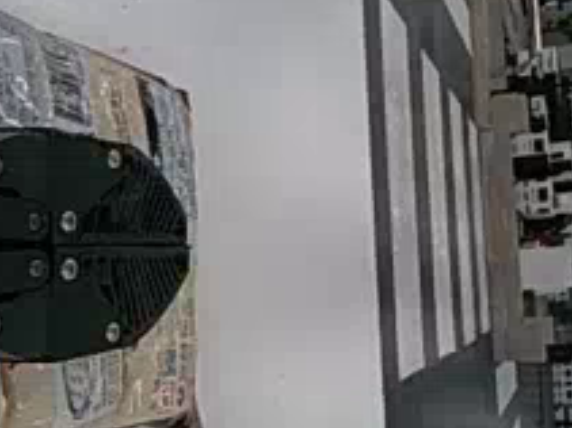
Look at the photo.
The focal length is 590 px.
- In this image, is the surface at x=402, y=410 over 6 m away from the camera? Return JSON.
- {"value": false}
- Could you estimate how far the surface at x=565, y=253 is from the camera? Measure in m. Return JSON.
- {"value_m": 8.04}
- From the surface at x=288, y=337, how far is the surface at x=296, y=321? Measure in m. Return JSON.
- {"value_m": 0.02}
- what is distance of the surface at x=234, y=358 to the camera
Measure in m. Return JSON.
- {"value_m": 0.39}
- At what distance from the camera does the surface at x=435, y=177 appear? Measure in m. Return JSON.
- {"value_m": 4.30}
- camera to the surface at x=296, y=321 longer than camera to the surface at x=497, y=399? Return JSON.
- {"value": false}
